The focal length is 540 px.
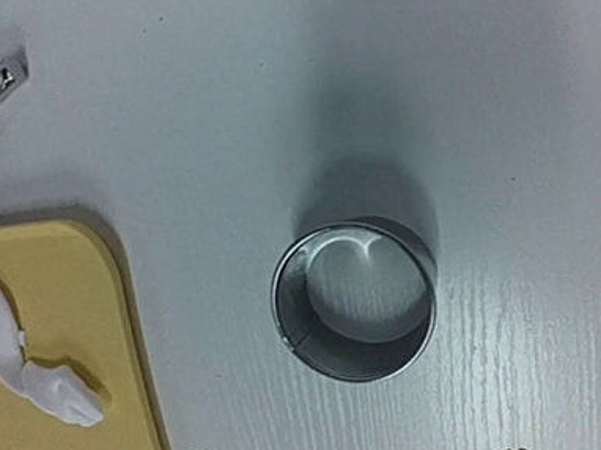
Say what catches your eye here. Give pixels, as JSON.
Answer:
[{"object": "metal ring cutter", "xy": [343, 364]}]

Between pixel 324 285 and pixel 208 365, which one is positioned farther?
pixel 208 365

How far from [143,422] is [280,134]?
0.555ft

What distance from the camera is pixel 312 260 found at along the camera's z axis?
22.7 centimetres

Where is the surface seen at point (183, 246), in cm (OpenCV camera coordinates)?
(-5.4, 1.0, 24.8)

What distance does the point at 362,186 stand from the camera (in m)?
0.218

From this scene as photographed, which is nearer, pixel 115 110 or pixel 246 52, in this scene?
pixel 246 52

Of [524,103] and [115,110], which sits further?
[115,110]

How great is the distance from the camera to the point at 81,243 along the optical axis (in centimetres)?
26.5

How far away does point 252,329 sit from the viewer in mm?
244

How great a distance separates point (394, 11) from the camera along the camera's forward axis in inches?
7.96

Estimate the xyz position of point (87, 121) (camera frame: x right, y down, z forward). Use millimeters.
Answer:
(-108, -50, 256)

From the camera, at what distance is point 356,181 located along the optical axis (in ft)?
0.715

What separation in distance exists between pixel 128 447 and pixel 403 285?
18.3 centimetres

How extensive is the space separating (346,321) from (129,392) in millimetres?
128

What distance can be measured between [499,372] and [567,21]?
14.6cm

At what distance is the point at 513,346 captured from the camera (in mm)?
208

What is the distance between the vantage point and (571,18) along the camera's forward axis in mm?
180
